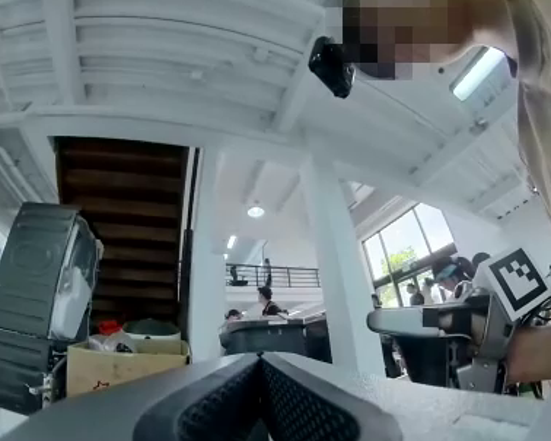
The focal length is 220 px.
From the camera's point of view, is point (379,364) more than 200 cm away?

no

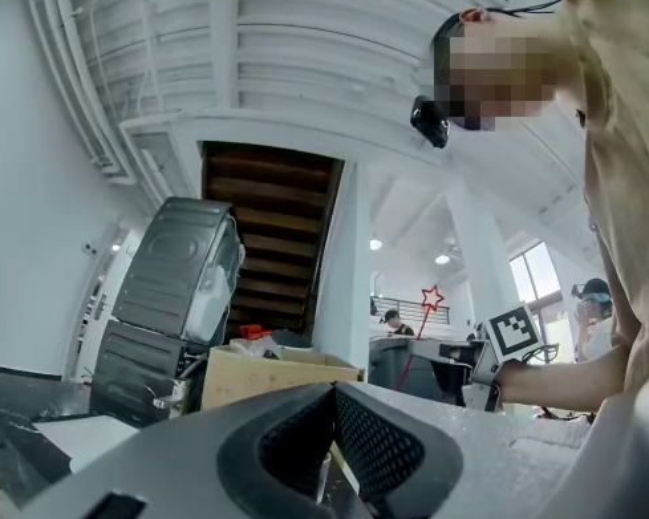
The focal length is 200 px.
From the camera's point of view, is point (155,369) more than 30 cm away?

yes

